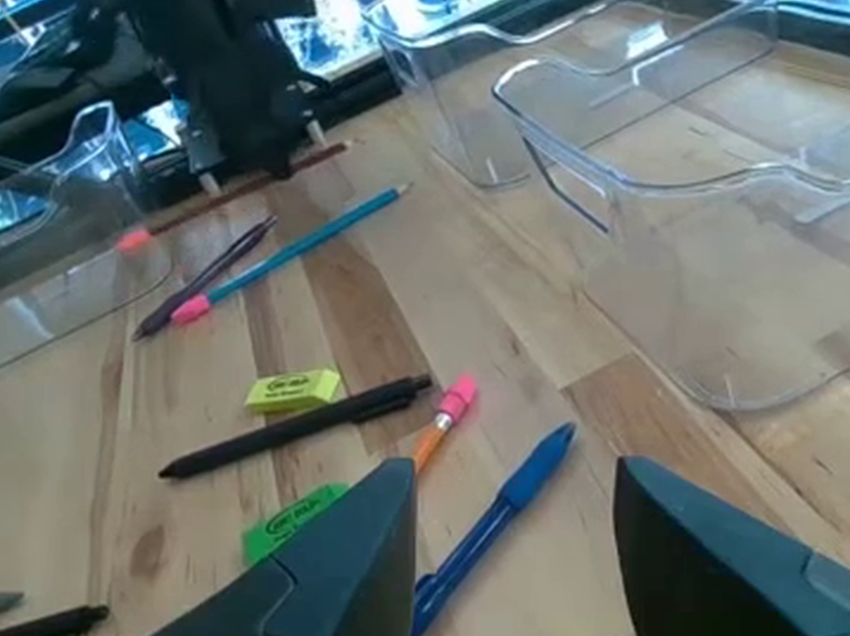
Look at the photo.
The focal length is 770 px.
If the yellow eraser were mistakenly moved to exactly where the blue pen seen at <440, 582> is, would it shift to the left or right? right
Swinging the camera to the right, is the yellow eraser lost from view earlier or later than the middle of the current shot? earlier
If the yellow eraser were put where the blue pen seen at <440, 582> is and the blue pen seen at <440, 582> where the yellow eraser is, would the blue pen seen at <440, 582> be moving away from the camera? yes
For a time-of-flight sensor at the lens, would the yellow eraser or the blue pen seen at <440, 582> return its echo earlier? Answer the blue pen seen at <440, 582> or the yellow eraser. the blue pen
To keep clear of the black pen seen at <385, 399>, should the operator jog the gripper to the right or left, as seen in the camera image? right
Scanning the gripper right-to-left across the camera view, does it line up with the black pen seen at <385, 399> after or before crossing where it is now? after
